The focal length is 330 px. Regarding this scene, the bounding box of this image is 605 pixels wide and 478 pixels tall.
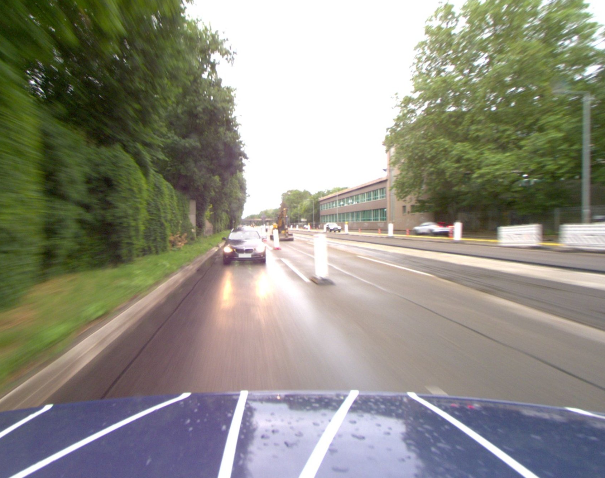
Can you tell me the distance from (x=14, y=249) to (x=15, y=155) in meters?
1.72

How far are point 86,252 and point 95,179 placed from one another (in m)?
2.65

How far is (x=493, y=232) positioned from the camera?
39500 mm

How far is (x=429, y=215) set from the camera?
5117 cm

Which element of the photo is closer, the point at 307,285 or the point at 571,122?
the point at 307,285

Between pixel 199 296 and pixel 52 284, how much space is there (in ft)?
13.0

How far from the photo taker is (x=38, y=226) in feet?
20.4

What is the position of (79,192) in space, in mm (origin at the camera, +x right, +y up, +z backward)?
(-6305, 1300, -8138)

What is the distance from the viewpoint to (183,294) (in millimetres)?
7741

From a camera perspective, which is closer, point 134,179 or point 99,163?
point 99,163

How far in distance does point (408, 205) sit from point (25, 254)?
56.3 metres

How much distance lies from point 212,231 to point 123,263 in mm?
35020

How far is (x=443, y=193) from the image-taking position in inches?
1753

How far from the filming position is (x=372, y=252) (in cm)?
1865

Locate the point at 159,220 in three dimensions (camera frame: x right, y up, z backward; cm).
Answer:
(-723, 91, -1518)

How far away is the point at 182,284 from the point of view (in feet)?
30.0

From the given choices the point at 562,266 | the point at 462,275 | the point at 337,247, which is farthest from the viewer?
the point at 337,247

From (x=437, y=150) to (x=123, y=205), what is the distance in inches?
1313

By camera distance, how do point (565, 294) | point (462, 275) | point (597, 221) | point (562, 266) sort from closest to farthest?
point (565, 294)
point (462, 275)
point (562, 266)
point (597, 221)

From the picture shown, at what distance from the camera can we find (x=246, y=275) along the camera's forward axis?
10845 mm

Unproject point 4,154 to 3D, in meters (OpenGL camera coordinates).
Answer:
(-5.10, 1.44, -4.69)

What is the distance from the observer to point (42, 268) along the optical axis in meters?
7.13

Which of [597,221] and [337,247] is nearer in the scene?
[337,247]
